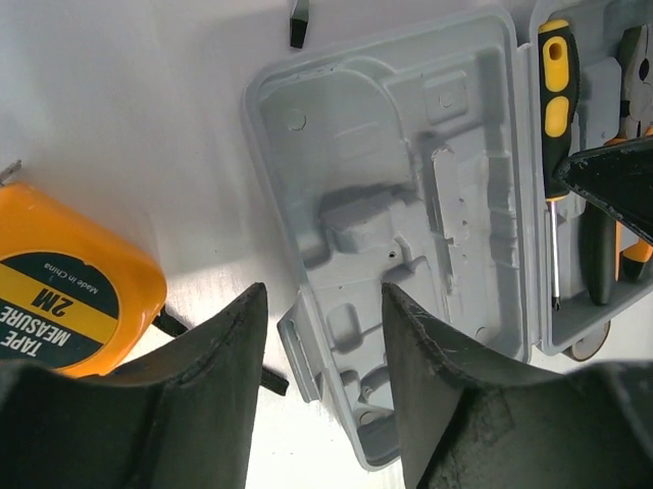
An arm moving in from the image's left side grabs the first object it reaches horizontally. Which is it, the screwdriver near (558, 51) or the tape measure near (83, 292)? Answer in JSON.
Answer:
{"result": "the tape measure"}
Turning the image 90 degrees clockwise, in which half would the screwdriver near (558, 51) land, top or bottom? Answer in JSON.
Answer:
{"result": "bottom"}
